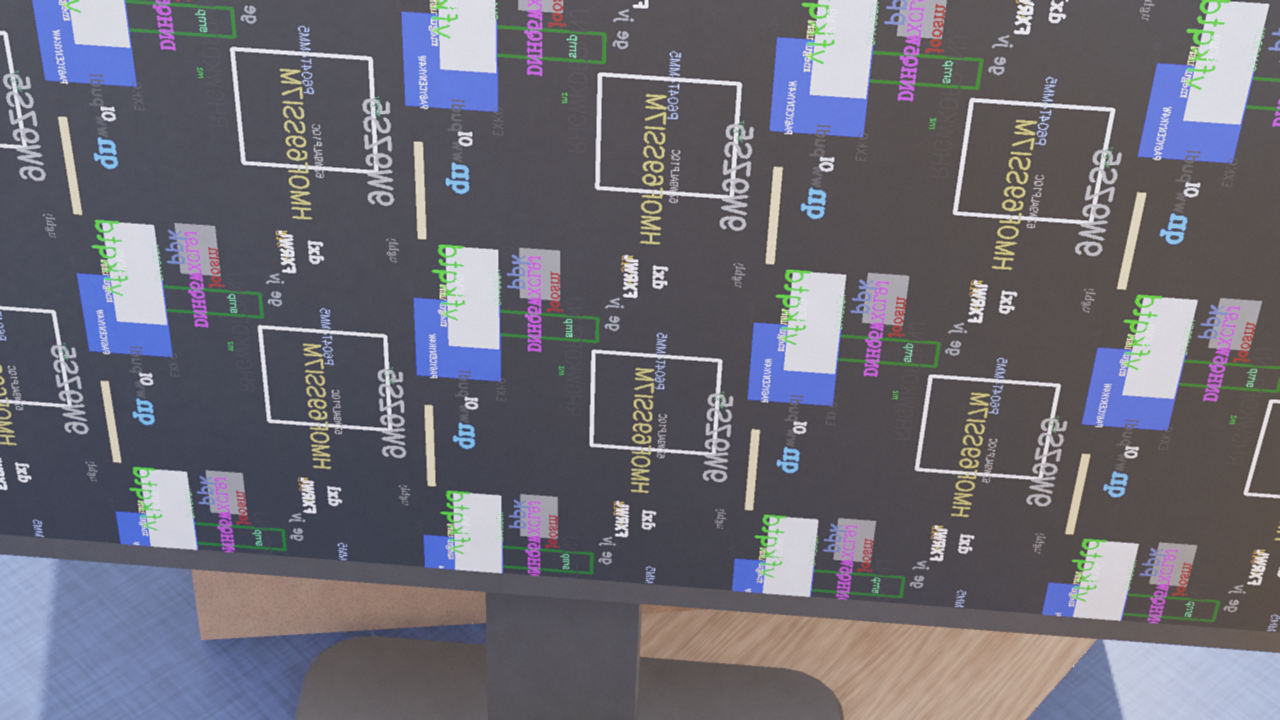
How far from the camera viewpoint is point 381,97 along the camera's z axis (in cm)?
70.9

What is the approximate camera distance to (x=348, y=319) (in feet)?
2.520

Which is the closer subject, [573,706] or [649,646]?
[573,706]

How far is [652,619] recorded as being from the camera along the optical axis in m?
1.026

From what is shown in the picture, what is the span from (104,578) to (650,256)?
1.293 feet

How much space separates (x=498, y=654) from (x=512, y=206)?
217mm

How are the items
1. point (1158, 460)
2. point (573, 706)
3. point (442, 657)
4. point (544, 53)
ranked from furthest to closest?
point (442, 657), point (573, 706), point (1158, 460), point (544, 53)

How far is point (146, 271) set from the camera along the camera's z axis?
761mm

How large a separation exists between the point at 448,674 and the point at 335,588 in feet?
0.195

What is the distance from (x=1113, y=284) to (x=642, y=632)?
1.140 ft

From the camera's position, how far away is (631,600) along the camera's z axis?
0.846 metres

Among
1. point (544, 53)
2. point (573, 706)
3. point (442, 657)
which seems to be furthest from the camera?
point (442, 657)

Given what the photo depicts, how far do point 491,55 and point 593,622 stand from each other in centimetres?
25.2

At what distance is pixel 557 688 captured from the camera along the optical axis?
895 mm

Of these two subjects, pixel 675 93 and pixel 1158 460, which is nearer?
pixel 675 93

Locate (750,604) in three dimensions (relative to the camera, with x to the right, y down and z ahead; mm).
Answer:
(38, 85, 843)

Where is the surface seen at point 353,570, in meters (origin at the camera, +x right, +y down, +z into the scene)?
(-0.100, 0.074, 0.847)

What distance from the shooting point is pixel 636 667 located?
884 mm

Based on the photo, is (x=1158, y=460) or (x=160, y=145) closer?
(x=160, y=145)

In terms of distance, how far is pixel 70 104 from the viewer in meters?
0.720

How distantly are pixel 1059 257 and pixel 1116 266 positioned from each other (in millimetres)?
17

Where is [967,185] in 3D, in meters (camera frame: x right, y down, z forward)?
(0.097, -0.051, 0.714)

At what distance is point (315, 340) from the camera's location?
775 mm
